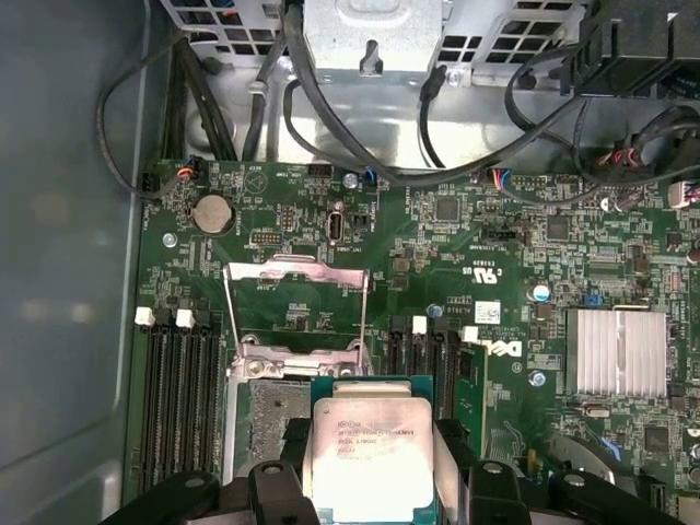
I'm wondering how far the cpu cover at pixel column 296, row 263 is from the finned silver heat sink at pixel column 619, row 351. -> 16.5cm
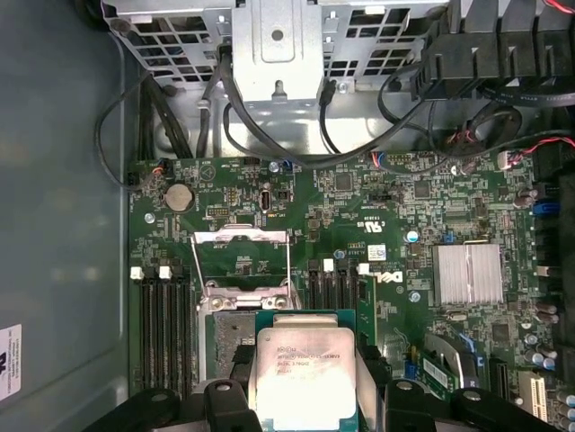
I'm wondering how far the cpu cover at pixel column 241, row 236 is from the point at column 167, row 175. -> 7.3cm
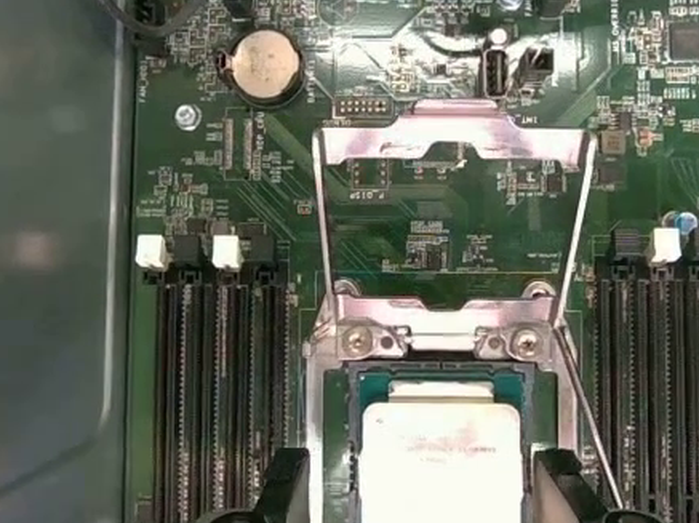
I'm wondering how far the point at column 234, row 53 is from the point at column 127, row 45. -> 3.2cm
